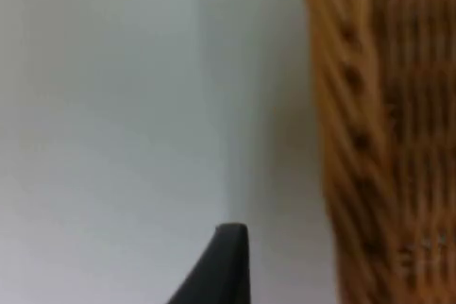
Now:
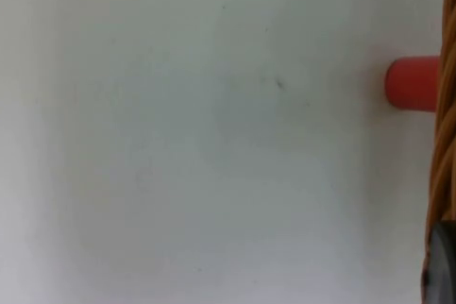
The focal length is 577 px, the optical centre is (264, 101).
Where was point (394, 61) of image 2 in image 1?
out of view
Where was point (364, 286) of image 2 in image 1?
out of view
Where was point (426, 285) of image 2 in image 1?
on the gripper
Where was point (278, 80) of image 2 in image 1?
out of view
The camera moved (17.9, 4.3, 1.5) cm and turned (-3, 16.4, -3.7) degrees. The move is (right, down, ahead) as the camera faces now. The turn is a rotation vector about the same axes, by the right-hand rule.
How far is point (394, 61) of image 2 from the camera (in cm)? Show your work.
Same point in image 1: out of view, so can't triangulate
Estimated depth ≈ 31.0 cm
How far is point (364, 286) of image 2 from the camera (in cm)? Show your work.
Same point in image 1: out of view, so can't triangulate
Estimated depth ≈ 30.4 cm
